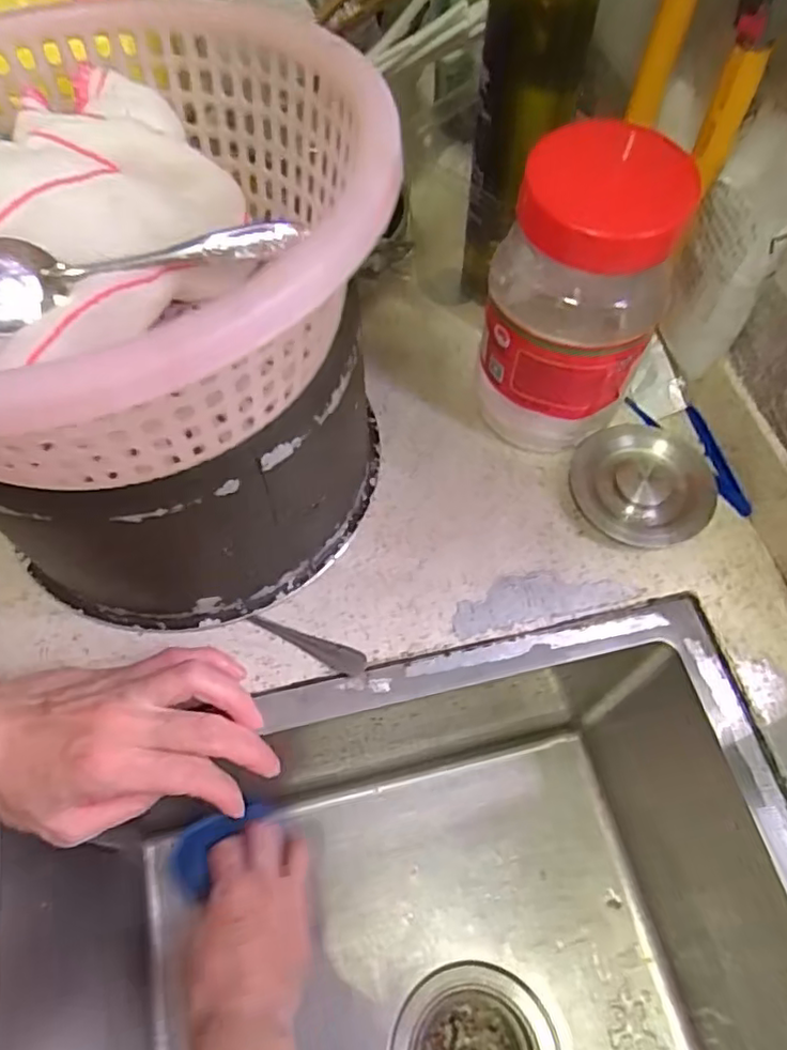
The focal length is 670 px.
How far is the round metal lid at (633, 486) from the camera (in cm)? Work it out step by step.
Edge pixels: (568, 486), (717, 487)
Physical span ≈ 9.0 cm
Span in pixels = √((717 − 568)² + (487 − 486)²) = 149 px
Distance from the camera = focal length × physical span ÷ span in pixels = 670 × 9.0 ÷ 149 = 40.5 cm
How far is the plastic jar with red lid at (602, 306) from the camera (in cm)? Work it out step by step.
Edge pixels: (632, 124), (520, 447)
Physical span ≈ 19.3 cm
Span in pixels = √((632 − 520)² + (447 − 124)²) = 342 px
Distance from the camera = focal length × physical span ÷ span in pixels = 670 × 19.3 ÷ 342 = 37.8 cm
